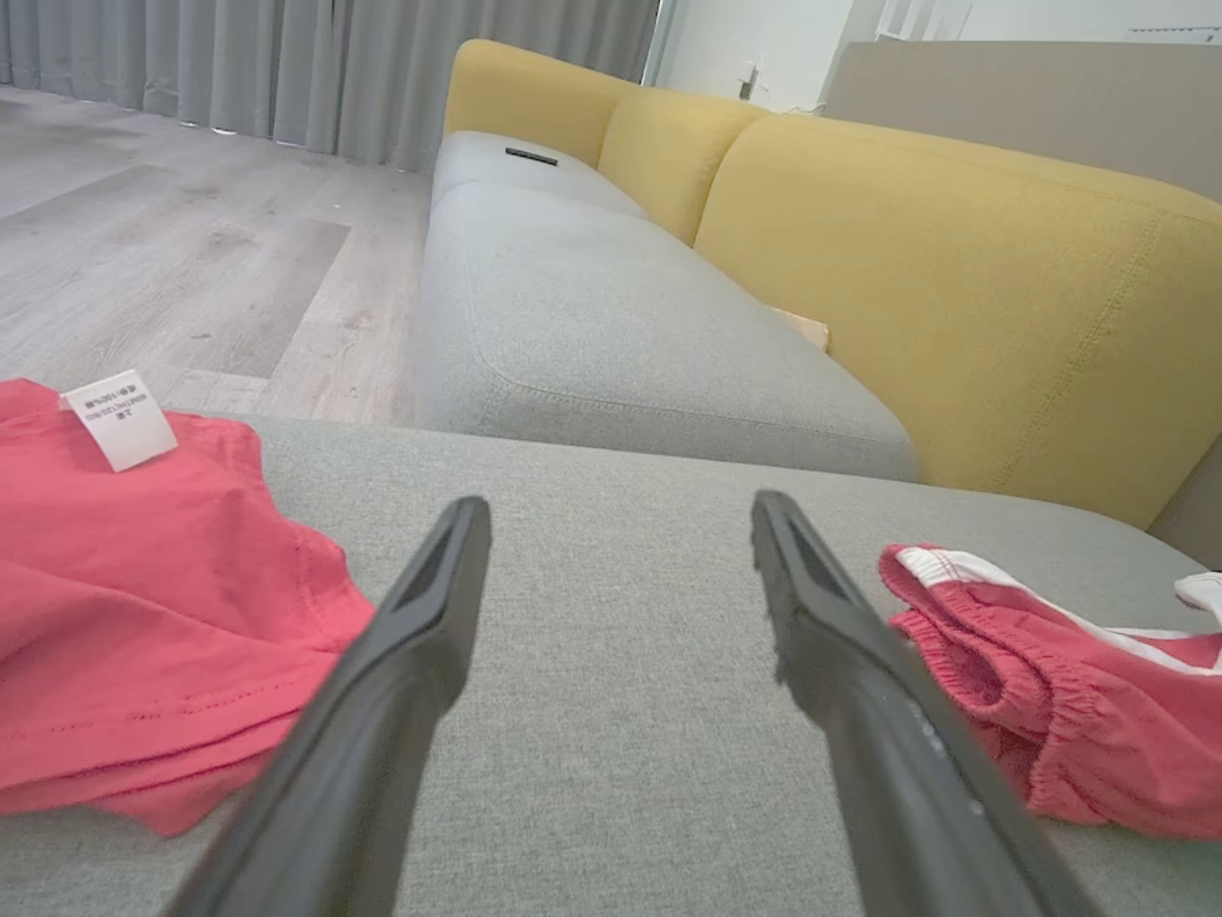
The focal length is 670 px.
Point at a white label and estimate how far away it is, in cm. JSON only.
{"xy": [118, 409], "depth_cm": 24.4}
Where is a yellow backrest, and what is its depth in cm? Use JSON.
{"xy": [1047, 296], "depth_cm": 71.8}
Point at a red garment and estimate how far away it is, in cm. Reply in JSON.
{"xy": [82, 620], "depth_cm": 18.7}
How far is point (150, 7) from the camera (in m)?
2.823
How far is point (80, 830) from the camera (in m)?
0.174
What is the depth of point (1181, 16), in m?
1.150
